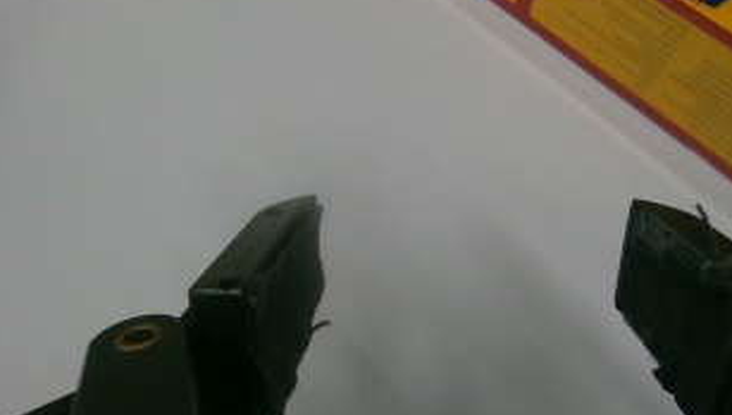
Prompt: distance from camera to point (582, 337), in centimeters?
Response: 17.2 cm

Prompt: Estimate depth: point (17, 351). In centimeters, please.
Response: 16.5 cm

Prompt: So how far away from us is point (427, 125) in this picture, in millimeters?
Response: 221 mm

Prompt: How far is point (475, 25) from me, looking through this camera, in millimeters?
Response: 258 mm

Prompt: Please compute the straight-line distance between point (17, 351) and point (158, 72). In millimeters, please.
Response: 120 mm

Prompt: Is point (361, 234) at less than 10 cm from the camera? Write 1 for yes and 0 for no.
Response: 0

